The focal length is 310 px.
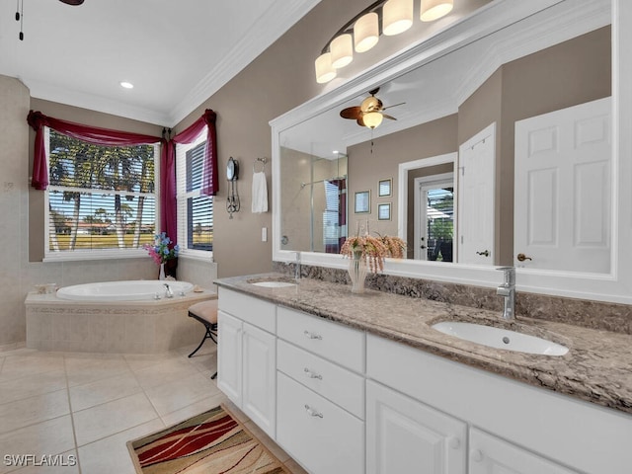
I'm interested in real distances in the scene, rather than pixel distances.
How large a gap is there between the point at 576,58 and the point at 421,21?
2.43ft

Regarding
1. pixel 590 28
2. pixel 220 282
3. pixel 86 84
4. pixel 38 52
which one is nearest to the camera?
pixel 590 28

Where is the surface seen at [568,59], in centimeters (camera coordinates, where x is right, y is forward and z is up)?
(88, 108, 62)

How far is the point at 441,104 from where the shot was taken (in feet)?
4.83

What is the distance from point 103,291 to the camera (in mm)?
3596

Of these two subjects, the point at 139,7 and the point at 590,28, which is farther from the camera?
the point at 139,7

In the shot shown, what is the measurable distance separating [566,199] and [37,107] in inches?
187

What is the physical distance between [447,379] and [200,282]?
3.32 m

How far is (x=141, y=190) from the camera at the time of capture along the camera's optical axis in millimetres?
4188

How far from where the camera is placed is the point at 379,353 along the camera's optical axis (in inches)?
42.0

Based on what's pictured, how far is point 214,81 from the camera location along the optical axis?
10.7ft

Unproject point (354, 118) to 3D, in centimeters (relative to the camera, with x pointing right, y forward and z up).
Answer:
(23, 189, 72)

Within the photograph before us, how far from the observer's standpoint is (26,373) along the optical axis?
2.54 m

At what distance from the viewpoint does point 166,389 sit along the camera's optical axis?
231 cm

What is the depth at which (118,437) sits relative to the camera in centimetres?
177

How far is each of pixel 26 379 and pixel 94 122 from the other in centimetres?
287

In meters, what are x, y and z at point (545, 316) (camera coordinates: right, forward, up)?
(0.83, 1.13, -0.29)

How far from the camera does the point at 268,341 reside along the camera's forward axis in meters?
1.61

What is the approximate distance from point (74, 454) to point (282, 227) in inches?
70.4

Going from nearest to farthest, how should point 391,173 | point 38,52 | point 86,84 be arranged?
point 391,173 → point 38,52 → point 86,84

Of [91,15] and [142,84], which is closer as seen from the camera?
[91,15]

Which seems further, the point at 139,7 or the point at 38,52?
the point at 38,52

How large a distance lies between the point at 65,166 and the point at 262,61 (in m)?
2.73
